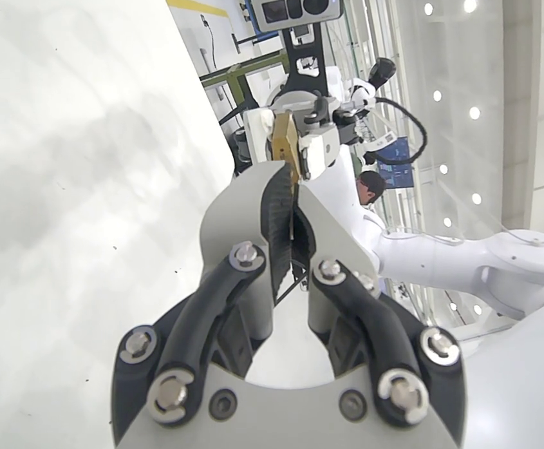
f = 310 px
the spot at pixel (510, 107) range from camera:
355.8cm
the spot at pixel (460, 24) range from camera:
372.3cm
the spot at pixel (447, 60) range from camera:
424.8cm
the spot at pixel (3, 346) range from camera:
17.2cm
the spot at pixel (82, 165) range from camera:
25.7cm
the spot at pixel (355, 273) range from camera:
9.0cm
